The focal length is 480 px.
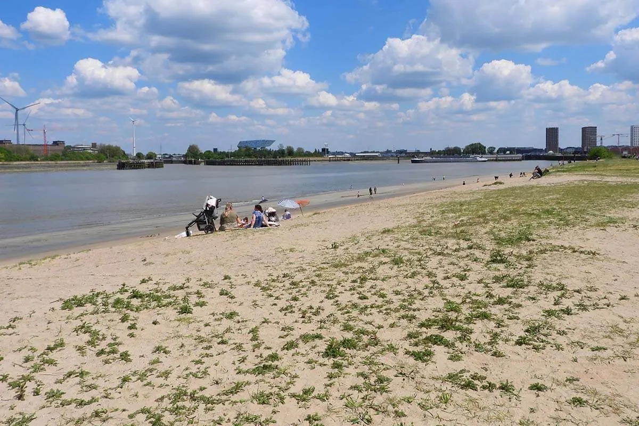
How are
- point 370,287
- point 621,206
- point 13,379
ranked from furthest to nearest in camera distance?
point 621,206, point 370,287, point 13,379

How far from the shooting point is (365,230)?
15562 millimetres

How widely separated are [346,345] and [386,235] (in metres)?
7.91

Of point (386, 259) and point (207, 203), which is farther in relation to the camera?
point (207, 203)

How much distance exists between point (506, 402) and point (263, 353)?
3.04m

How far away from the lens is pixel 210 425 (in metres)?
4.73

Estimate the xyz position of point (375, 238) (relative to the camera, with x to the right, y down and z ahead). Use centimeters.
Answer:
(160, 74, 1370)

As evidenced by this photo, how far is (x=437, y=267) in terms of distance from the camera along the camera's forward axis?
9.95 metres

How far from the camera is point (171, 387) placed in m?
5.54

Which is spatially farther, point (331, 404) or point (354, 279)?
point (354, 279)

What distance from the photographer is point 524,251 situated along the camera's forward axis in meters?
10.7

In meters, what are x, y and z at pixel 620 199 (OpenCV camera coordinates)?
(12.13, -0.53, 19.23)

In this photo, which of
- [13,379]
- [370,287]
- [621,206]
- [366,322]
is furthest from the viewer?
[621,206]

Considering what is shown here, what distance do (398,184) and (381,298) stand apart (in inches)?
2241

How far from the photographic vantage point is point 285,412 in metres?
4.89

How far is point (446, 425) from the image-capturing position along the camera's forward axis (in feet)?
14.9

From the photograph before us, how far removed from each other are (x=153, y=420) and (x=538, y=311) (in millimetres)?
5490

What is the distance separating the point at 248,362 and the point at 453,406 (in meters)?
2.57

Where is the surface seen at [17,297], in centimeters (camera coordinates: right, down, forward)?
(-611, 172, 966)

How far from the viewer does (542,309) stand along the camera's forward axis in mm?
7227

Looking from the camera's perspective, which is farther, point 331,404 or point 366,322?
point 366,322

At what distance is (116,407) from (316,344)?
255 centimetres

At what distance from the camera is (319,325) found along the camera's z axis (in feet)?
23.5
